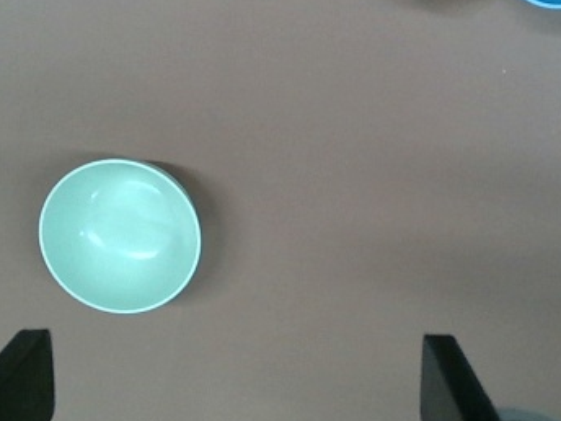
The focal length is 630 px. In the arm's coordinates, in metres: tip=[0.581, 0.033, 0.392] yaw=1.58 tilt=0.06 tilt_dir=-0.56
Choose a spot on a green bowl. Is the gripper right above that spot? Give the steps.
Green bowl: pixel (119, 230)
Spot straight below the gripper: (281, 113)
Error right in the image ≈ -0.148 m
Error up in the image ≈ -0.106 m
Image right, in the arm's axes = (cos(yaw), sin(yaw)) = (cos(1.58), sin(1.58)) = (-0.009, 1.000)
Image up, in the arm's axes = (-sin(yaw), cos(yaw)) = (-1.000, -0.009)
Move = error right × image right + error up × image up = -0.148 × (-0.009, 1.000) + (-0.106) × (-1.000, -0.009) = (0.107, -0.147) m
Goal = tip + move = (0.581, 0.033) + (0.107, -0.147) = (0.688, -0.114) m
Length of the move = √(0.107² + (-0.147)²) = 0.182 m
Lined up (within 0.02 m)? 0.182 ≥ 0.02, so no
